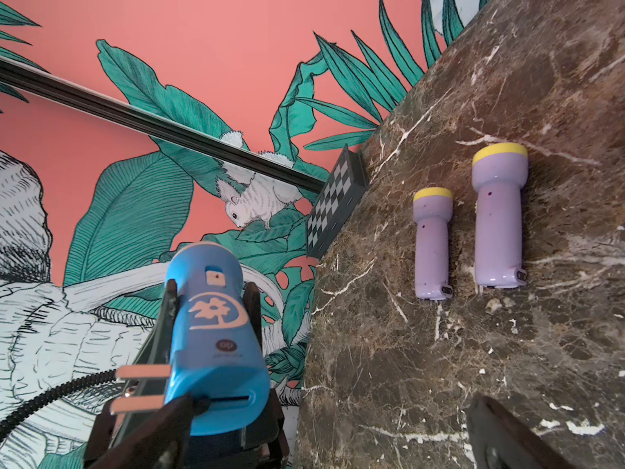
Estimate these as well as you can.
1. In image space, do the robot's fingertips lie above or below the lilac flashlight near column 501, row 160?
below
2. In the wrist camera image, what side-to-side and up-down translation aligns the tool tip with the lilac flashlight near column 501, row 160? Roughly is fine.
right: 152 millimetres, then up: 46 millimetres
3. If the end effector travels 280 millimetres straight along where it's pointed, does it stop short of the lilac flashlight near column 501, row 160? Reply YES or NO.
NO
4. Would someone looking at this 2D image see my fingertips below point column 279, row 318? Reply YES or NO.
YES
